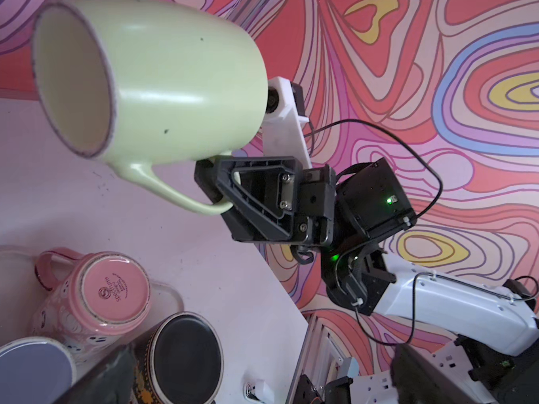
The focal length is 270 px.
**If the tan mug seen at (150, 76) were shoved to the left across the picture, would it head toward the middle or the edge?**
the edge

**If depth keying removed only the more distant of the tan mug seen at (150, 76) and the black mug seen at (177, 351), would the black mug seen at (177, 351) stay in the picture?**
no

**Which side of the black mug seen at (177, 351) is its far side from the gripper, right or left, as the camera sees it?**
left

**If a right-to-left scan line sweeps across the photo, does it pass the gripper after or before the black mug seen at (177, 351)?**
before

